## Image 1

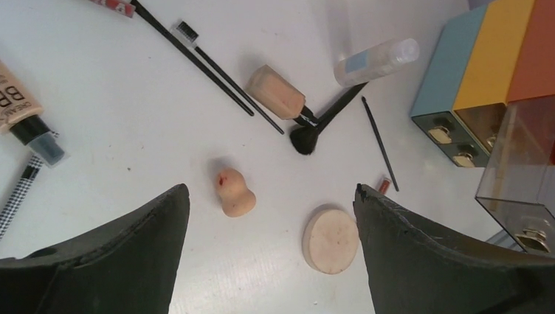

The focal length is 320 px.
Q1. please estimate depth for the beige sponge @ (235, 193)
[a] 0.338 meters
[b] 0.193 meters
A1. [a] 0.338 meters

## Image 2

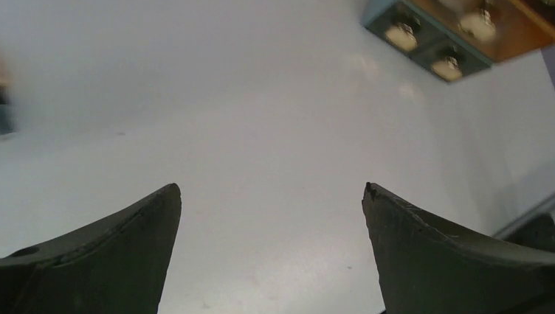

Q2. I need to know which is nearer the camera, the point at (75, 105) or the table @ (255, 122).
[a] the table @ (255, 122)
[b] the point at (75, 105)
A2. [b] the point at (75, 105)

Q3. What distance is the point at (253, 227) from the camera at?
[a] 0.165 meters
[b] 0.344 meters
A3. [b] 0.344 meters

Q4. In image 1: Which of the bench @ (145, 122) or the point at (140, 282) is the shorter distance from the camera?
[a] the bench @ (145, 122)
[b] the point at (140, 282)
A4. [b] the point at (140, 282)

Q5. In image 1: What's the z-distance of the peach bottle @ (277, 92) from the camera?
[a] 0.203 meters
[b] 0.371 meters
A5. [b] 0.371 meters

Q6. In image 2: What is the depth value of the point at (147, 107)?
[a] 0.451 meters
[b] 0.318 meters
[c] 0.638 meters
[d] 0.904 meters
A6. [b] 0.318 meters

